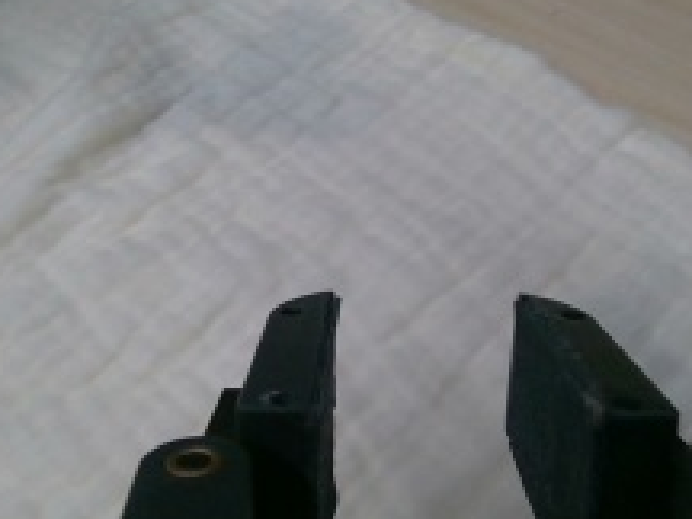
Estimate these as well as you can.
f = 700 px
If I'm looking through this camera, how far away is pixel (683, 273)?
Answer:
Roughly 6.6in from the viewpoint.
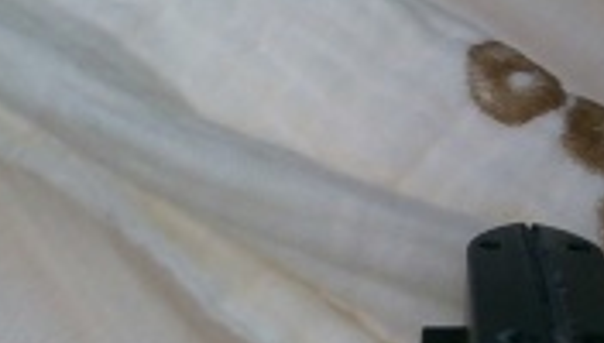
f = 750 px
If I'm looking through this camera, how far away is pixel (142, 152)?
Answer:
Roughly 4.7in from the viewpoint.
